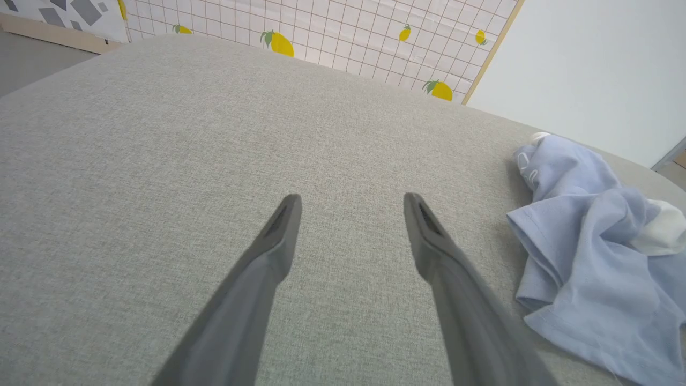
- I want to know how far the spot at pixel (362, 238) is from the camera. (Unit: m)
- 0.191 m
- Let me know the depth of the spot at pixel (163, 209). (Unit: m)
- 0.173 m
- Please estimate how far the spot at pixel (447, 303) lies from the spot at pixel (250, 356). (Unit: m)
- 0.050 m
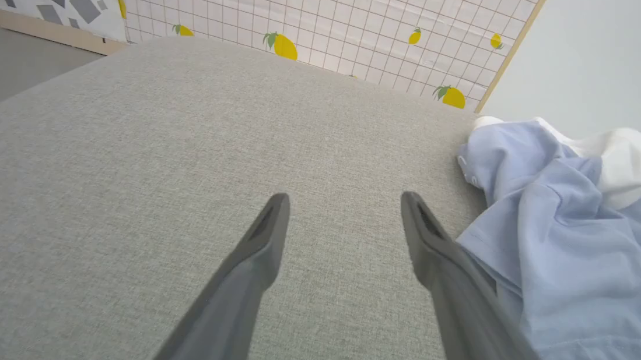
- I want to know how far the spot at pixel (382, 234) is from the camera. (Unit: m)
- 0.212 m
- Let me know the depth of the spot at pixel (483, 147). (Unit: m)
- 0.248 m
- Please estimate how far the spot at pixel (382, 234) lies from the spot at pixel (483, 147). (Unit: m)
- 0.128 m
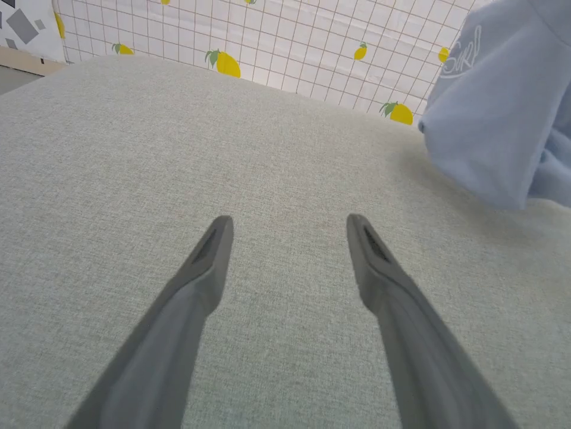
- I want to know how far the spot at pixel (4, 170) is from the camera. (Unit: m)
- 0.205 m
- Let me know the depth of the spot at pixel (380, 403). (Unit: m)
- 0.162 m
- Please estimate how far the spot at pixel (380, 403) lies from the spot at pixel (106, 134). (Unit: m)
- 0.294 m
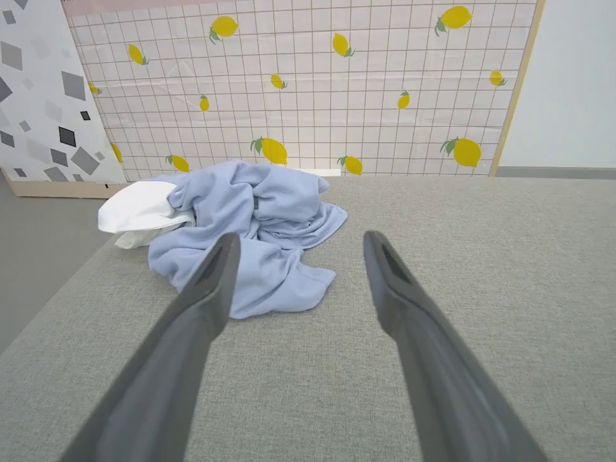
- I want to know how far the spot at pixel (54, 140) is from the camera. (Unit: m)
- 1.030 m
- Let me know the depth of the spot at pixel (317, 389). (Unit: m)
- 0.222 m
- Please estimate how far the spot at pixel (457, 205) lies from the spot at pixel (397, 180). (Unit: m)
- 0.104 m
